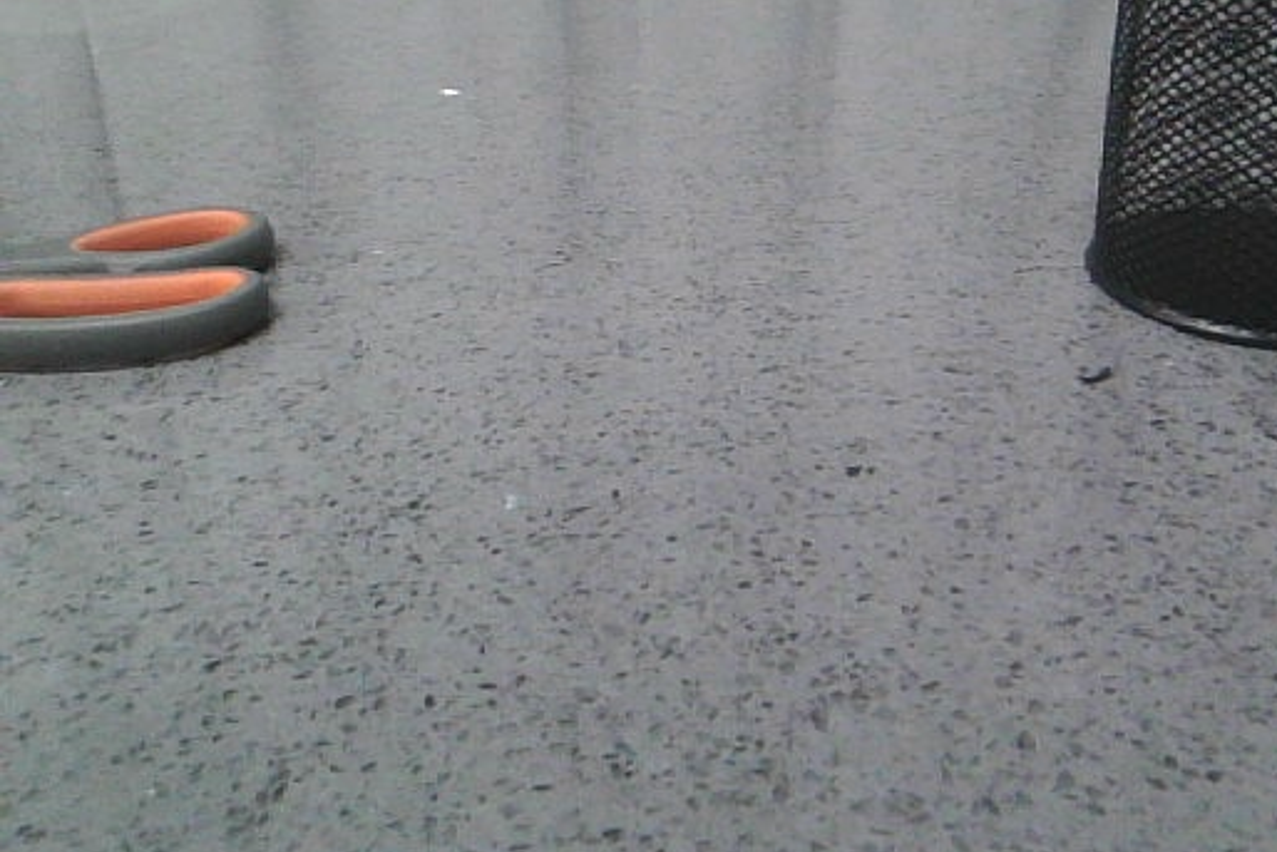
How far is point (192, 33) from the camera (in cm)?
68.3
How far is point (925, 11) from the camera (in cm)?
68.0
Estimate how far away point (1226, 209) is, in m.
0.280
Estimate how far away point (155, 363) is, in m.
0.282
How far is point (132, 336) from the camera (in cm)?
27.8
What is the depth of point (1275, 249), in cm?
27.9
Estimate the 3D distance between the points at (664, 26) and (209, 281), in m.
0.407
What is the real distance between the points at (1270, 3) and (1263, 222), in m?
0.050
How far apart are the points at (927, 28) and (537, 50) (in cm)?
21.9
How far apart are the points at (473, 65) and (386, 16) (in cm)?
7.4
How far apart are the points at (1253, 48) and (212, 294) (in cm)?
25.4
